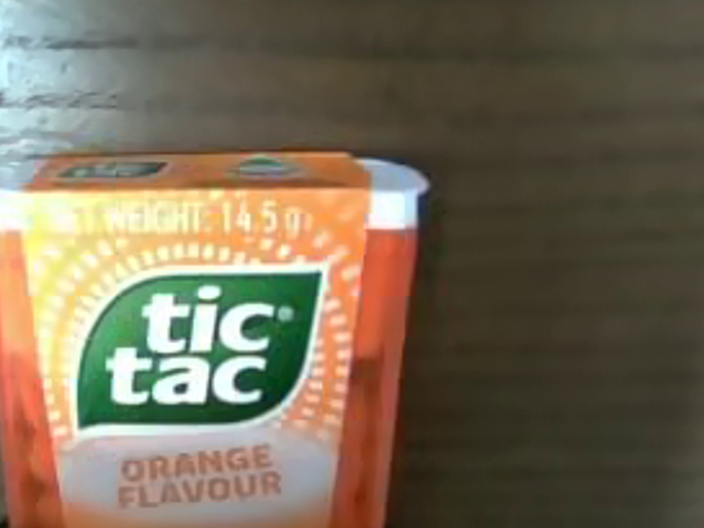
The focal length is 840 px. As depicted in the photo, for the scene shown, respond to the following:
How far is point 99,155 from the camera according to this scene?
7.8cm

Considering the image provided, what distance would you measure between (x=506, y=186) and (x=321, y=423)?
0.032m

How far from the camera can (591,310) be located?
95mm

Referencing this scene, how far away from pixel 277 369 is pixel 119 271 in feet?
0.051

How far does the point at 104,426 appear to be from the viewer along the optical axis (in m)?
0.069

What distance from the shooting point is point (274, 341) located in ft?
0.230

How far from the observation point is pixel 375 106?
0.271 ft

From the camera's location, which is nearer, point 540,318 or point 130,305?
point 130,305

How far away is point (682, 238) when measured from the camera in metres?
0.095

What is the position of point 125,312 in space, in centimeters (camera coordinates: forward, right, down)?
(6.7, -1.9, 0.4)

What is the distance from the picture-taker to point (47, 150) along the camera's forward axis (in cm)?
7.7

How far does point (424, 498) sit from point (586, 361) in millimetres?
23

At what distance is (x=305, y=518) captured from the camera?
0.245ft

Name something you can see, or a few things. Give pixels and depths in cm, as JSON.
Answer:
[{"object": "orange candy box", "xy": [199, 395], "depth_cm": 7.0}]

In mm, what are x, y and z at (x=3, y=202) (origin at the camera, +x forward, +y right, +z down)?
(64, -28, -5)

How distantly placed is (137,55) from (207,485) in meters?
0.040

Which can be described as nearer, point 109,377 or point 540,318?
point 109,377
